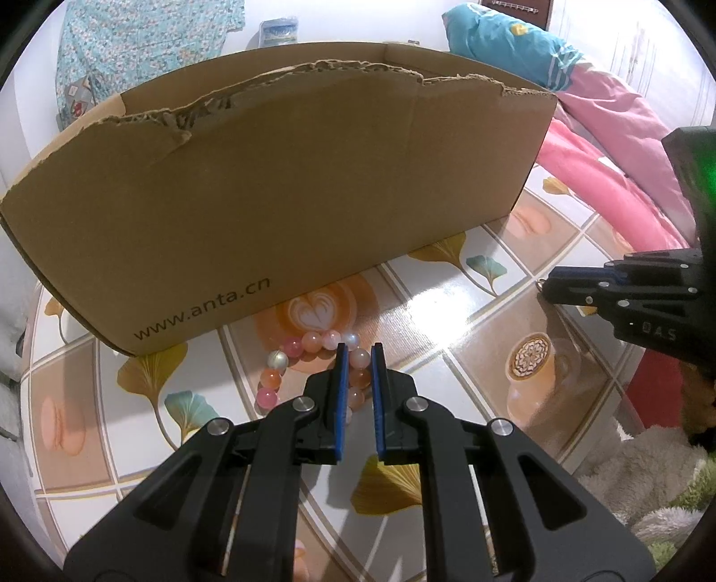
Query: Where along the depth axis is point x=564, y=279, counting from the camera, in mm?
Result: 142 millimeters
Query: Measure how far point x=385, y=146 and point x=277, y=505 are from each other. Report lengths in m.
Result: 0.119 meters
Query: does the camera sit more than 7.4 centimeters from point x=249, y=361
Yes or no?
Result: yes
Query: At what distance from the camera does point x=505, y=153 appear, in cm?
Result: 14.0 centimeters
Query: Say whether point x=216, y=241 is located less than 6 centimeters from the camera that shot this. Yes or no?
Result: no
